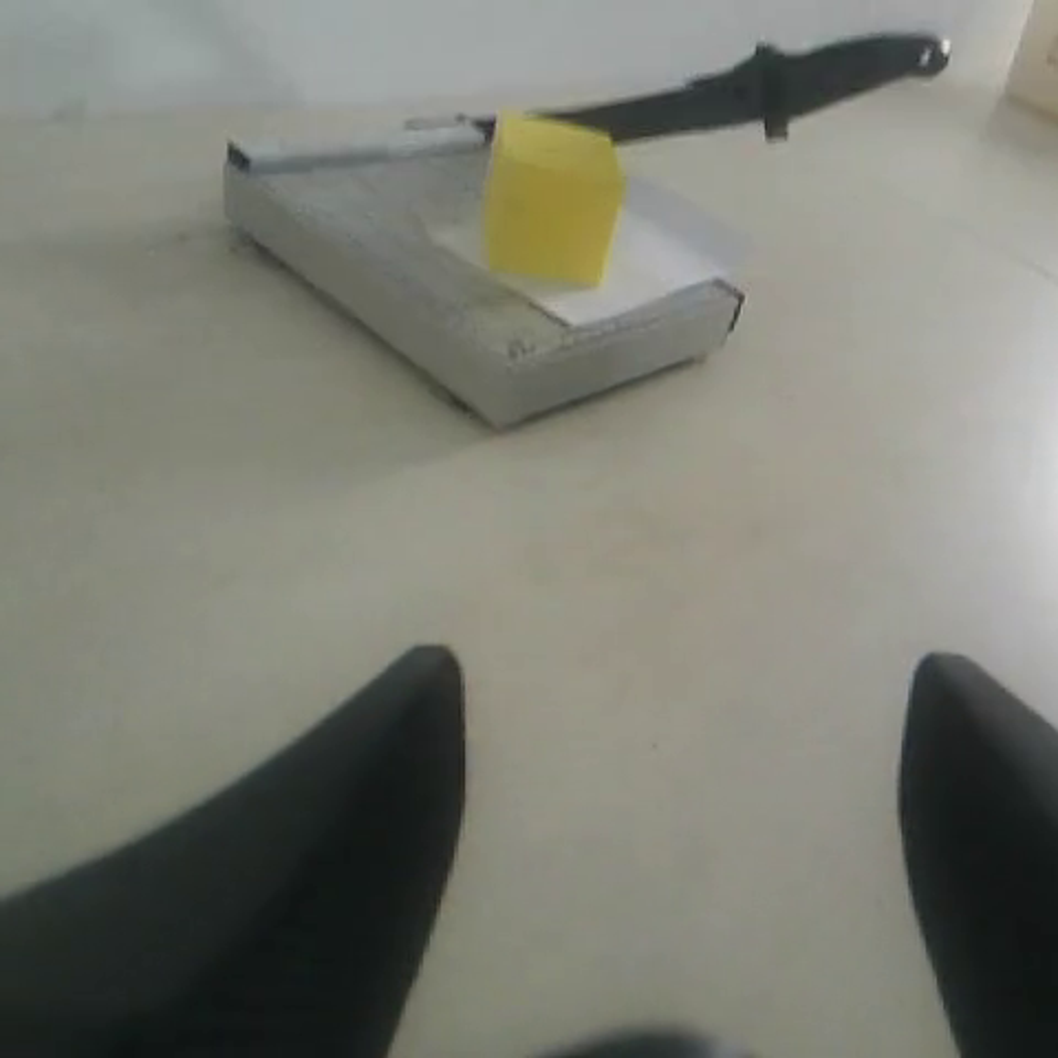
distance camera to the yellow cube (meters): 0.52
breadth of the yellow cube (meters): 0.07
